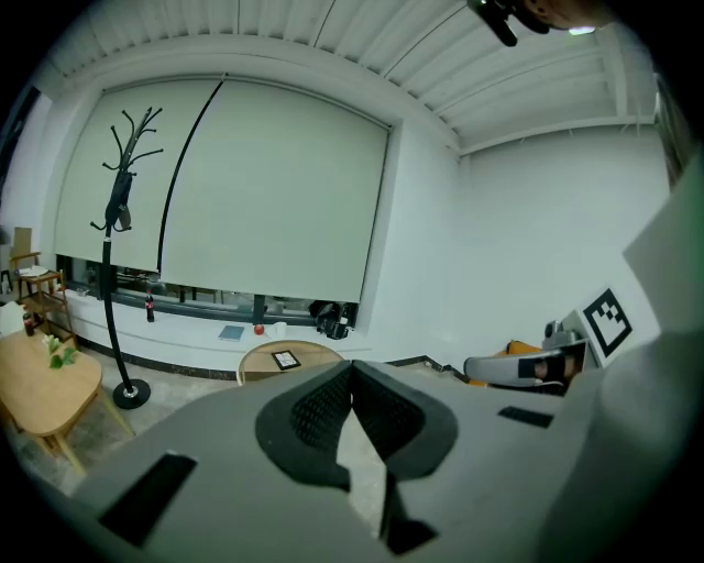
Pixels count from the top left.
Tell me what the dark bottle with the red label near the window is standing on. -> It is standing on the white window ledge.
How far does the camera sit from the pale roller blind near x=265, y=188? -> Approx. 3.6 feet.
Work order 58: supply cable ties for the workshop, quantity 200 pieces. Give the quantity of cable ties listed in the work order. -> The work order lists 200 pieces.
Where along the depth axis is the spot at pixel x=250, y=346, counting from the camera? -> Approx. 3.2 feet.
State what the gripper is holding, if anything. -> The gripper isn't holding anything.
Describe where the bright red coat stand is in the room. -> The coat stand is black, not red, and it stands in front of the window blinds on the left.
